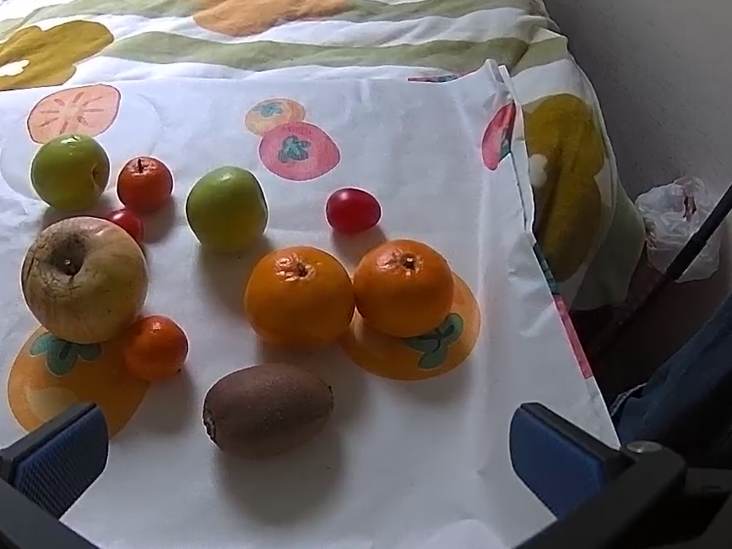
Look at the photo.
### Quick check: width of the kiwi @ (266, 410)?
Just about 46 mm.

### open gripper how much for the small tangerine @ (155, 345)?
I'd say 36 mm.

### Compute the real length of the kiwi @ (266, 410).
Somewhere around 66 mm.

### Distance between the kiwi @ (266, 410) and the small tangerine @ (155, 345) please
They're about 71 mm apart.

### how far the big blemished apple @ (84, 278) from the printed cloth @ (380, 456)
Around 182 mm, point to point.

